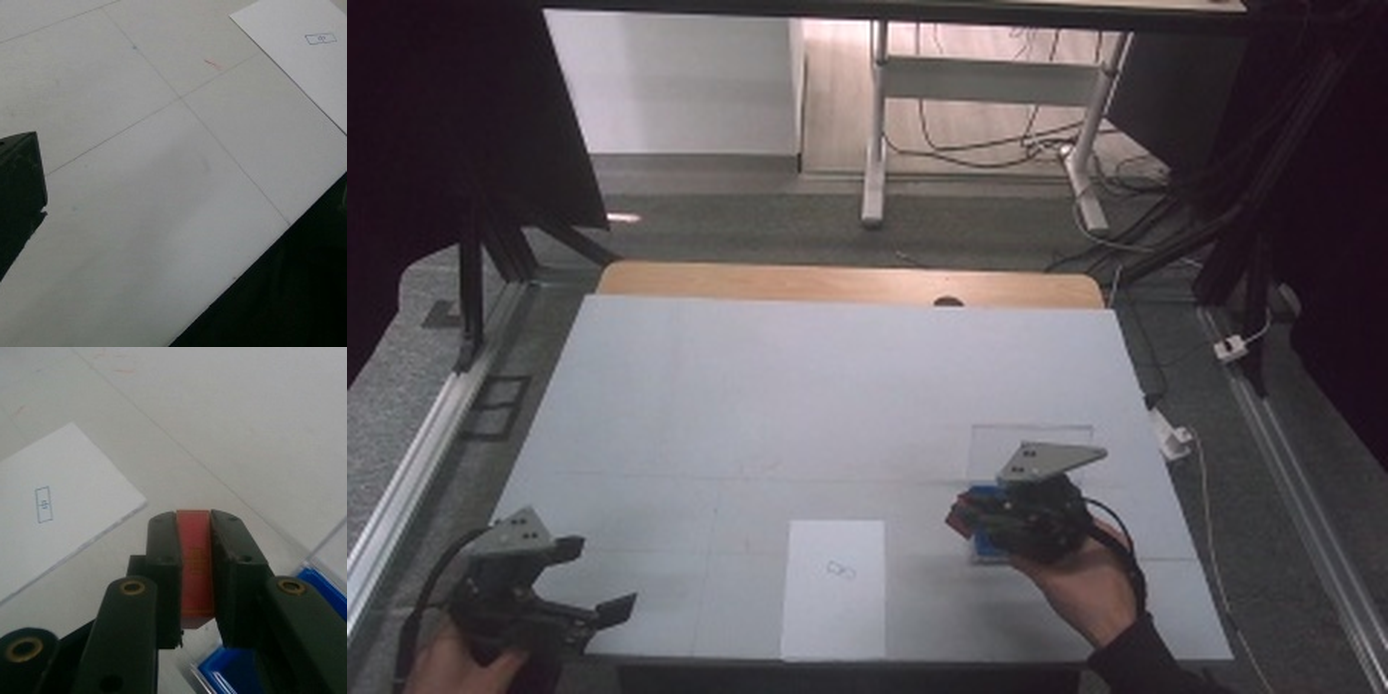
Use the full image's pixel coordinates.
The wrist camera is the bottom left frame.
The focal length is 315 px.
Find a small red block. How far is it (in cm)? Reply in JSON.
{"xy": [195, 579], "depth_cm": 9.3}
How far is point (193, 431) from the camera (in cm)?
24.9
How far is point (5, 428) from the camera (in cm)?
26.5
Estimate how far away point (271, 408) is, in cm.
25.8
